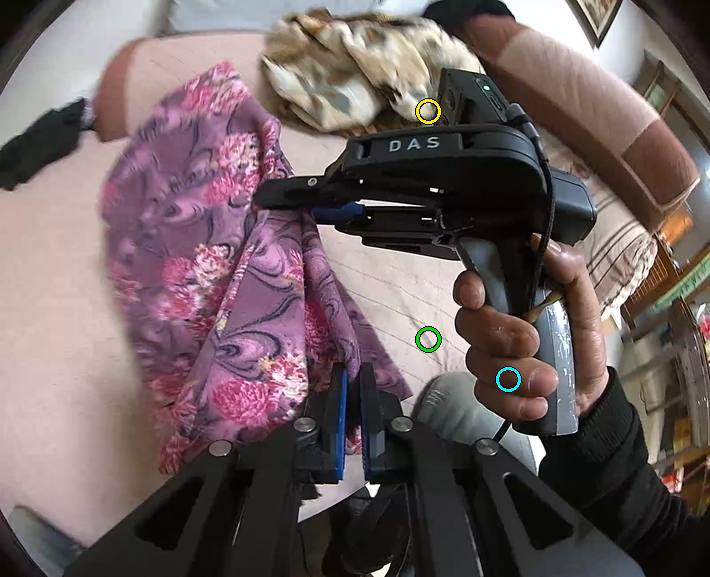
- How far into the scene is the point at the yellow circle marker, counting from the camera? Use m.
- 0.46 metres
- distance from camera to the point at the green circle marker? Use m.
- 0.31 metres
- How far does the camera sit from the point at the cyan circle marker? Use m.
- 0.10 metres
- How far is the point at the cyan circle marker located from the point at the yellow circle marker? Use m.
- 0.57 metres
